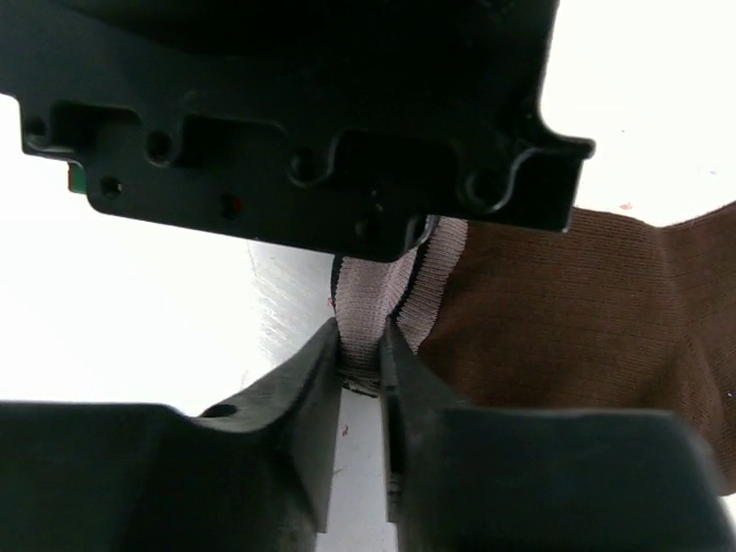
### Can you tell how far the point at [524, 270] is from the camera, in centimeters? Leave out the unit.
15.7

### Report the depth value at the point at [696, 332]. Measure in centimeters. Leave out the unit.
16.1

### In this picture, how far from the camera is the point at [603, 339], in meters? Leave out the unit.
0.157

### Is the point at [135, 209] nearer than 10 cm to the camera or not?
Yes

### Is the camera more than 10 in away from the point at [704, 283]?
No

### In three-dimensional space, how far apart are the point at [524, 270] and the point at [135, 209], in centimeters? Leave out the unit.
12.5

